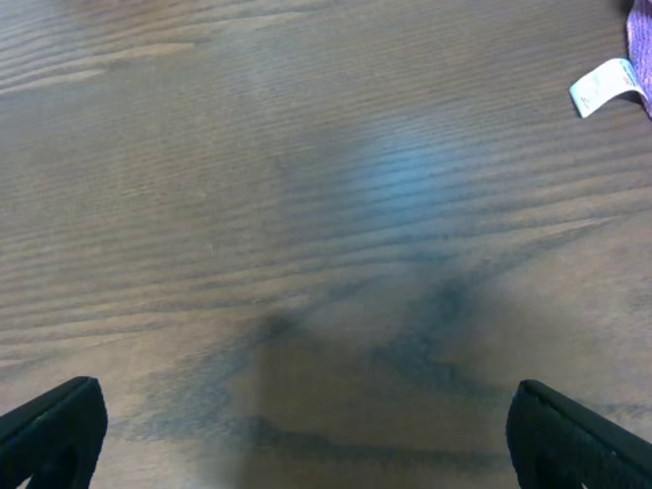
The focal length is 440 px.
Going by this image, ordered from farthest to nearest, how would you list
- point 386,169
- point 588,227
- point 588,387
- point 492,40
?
1. point 492,40
2. point 386,169
3. point 588,227
4. point 588,387

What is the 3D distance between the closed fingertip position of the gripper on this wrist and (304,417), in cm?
8.3

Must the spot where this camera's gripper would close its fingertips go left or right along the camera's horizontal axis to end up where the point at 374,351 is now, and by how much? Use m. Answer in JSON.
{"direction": "right", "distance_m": 0.025}

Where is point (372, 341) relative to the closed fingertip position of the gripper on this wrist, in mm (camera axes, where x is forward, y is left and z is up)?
(85, -25, -5)

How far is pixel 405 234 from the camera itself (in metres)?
0.199

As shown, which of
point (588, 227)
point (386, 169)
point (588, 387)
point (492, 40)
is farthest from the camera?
point (492, 40)

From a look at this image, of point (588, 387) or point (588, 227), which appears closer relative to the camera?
point (588, 387)

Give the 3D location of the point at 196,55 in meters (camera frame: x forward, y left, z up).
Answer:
(0.269, 0.081, 0.117)

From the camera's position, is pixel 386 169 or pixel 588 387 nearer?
pixel 588 387

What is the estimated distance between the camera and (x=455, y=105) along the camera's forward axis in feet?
0.742

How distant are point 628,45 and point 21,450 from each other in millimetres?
289

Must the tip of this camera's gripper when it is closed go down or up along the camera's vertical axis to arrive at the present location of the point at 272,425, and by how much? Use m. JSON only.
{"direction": "down", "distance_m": 0.037}

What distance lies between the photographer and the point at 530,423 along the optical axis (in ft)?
0.289

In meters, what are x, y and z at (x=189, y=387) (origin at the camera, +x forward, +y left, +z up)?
(0.181, 0.057, -0.060)

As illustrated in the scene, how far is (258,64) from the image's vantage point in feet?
0.845

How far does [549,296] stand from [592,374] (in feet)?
0.103

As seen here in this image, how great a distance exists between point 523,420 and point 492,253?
4.25 inches

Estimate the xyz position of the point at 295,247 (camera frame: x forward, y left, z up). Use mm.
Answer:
(203, 14, -2)

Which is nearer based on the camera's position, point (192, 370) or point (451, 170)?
point (192, 370)

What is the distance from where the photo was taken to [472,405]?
0.166 metres

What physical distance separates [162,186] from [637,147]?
0.227 metres

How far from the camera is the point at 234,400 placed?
0.579 ft

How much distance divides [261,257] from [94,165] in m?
0.119

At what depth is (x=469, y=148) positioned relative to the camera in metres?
0.214

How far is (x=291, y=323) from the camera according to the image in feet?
0.615

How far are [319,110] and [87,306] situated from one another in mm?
153

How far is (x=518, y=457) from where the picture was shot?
3.66 inches
